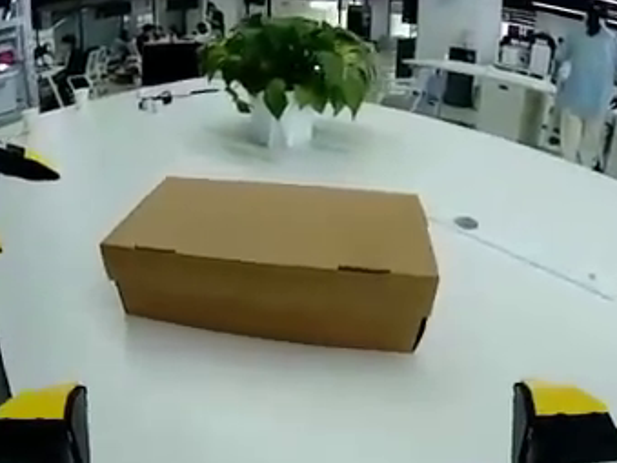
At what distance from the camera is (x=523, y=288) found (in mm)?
410

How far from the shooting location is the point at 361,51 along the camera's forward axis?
2.434 ft

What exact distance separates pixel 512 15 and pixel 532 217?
6.670m

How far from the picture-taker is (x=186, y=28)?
19.695 ft

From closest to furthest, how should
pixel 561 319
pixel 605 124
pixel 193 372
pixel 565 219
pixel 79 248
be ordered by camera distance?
1. pixel 193 372
2. pixel 561 319
3. pixel 79 248
4. pixel 565 219
5. pixel 605 124

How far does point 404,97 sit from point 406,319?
457.7cm

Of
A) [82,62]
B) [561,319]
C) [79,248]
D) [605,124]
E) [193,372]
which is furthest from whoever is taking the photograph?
[82,62]

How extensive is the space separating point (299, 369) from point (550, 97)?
143.18 inches

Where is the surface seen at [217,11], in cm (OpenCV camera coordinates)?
(-155.8, -379.0, 573.0)

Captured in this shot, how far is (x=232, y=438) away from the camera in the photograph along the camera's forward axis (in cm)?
25.5

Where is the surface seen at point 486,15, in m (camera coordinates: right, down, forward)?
(2.662, -3.161, 4.579)

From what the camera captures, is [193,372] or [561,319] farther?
[561,319]

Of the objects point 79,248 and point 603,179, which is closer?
point 79,248

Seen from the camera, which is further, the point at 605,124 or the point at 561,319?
the point at 605,124

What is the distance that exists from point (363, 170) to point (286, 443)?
0.551m

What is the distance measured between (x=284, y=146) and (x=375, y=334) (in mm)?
587

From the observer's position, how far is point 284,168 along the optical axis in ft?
2.359

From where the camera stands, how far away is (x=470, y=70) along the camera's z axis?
3001mm

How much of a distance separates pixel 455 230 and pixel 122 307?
1.476 feet

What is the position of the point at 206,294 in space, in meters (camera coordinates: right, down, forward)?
(-0.089, 0.056, 0.326)

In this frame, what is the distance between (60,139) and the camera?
0.957 metres

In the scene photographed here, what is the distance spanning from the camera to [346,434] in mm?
261

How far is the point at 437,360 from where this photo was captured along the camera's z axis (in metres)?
0.325
